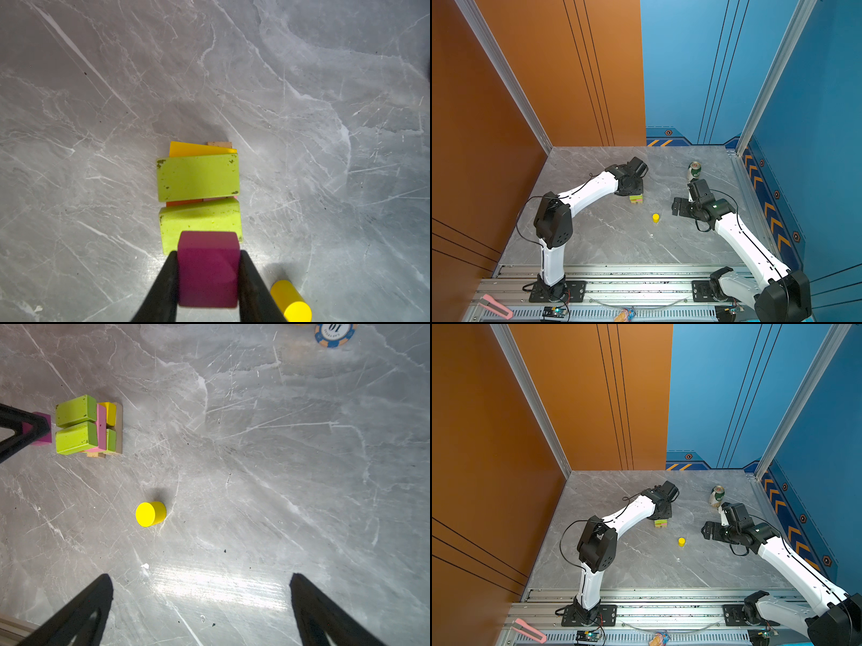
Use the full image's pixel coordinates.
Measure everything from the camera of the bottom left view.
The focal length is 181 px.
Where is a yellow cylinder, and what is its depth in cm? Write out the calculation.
Pixel: (150, 514)
Endpoints: (136, 518), (165, 508)
Apparent size = sqrt((165 - 136)^2 + (518 - 508)^2) = 31 px
Physical size: about 4.0 cm
Distance = focal length * physical size / apparent size = 181 * 4.0 / 31 = 23.4 cm
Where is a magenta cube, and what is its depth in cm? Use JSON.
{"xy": [45, 437], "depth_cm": 20.7}
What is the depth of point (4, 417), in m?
0.17
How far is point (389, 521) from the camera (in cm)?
18.4
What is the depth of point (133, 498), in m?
0.28
